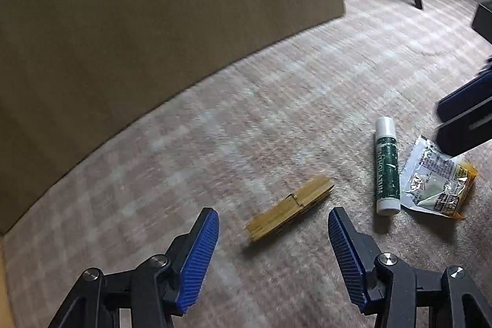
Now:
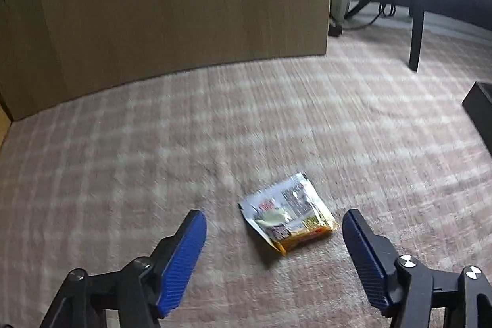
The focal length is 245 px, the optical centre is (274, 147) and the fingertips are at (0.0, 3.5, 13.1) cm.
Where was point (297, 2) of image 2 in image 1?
out of view
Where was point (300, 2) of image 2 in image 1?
out of view
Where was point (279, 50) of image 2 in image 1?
[304, 21]
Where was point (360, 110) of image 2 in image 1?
[416, 57]
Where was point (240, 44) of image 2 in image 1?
[263, 24]
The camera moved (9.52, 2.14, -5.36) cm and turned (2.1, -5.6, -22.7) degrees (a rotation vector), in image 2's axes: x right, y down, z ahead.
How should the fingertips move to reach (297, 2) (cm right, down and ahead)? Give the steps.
Match in image 1: out of view, so can't triangulate
Estimated depth ~ 23.5 cm
Right of the camera ~ 2.6 cm
Down from the camera ~ -16.0 cm
From the fingertips = (right, down, depth) - fingertips = (2.6, -16.0, 23.5) - (0.0, 3.5, 13.1) = (2.6, -19.5, 10.4) cm
Between the fingers? no
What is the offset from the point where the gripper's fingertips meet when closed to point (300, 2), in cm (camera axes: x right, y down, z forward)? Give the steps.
Match in image 1: out of view, so can't triangulate
Estimated depth ~ 23.5 cm
Right of the camera ~ 2.9 cm
Down from the camera ~ -16.1 cm
From the fingertips = (right, down, depth) - fingertips = (2.9, -16.1, 23.5) - (0.0, 3.5, 13.1) = (2.9, -19.6, 10.4) cm
Between the fingers? no
